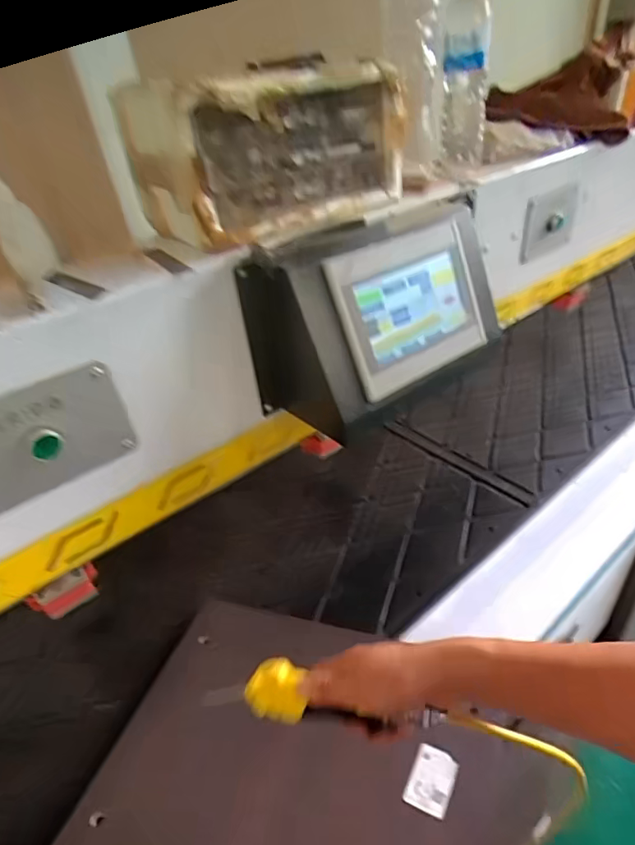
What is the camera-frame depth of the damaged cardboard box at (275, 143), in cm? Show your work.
Edges: (132, 174), (404, 136)
True size parallel to the image plane ≈ 28.9 cm
Apparent size = sqrt((404 - 132)^2 + (174 - 136)^2) = 275 px
Focal length ≈ 510 px
Depth = focal length * true size / apparent size = 510 * 28.9 / 275 = 53.6 cm
